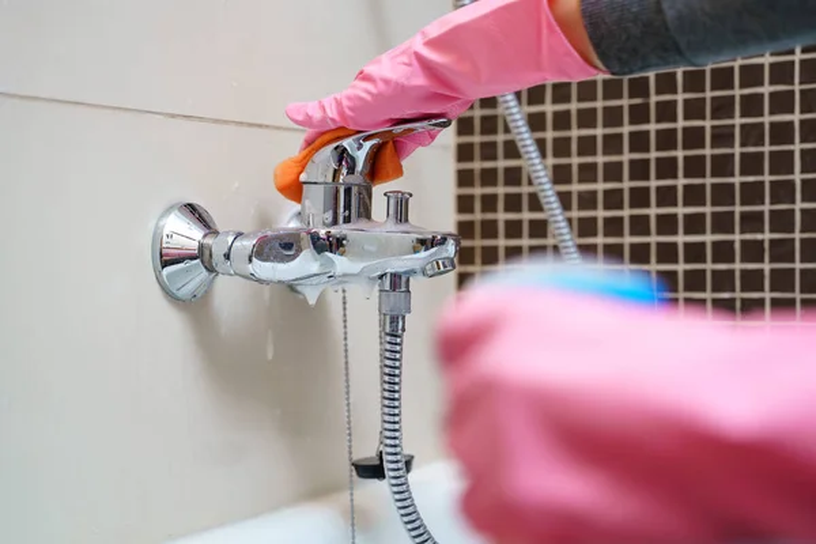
The distance separating the faucet handle located at [359, 153] and the orange sponge located at [299, 162] is roughly 4.9 cm.
The offset in depth of the spot at [762, 78] relative to the orange sponge located at [299, 162] is 24.8 cm.
The z-distance from the camera to the faucet handle located at [359, 153] is 103.8 cm.
From the lens, the spot at [155, 34] is about 104.1 cm away.
In camera coordinates, the spot at [680, 463] has a depth of 52.6 cm.
The real-world distance between the spot at [680, 463] and the spot at [762, 78] is approximately 84.5 cm.
A string stretched from the spot at [155, 34] to the spot at [578, 367] would measure 59.5 cm.
